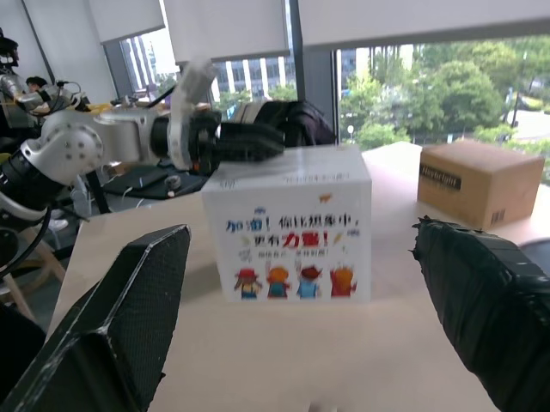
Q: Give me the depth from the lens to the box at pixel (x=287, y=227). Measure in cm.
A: 33.3 cm
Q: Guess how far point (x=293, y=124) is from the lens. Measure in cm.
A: 94.4 cm
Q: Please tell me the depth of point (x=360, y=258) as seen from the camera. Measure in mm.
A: 334 mm
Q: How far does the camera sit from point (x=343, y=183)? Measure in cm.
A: 31.1 cm
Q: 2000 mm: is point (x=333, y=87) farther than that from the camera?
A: no
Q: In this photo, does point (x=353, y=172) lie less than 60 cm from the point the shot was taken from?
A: yes
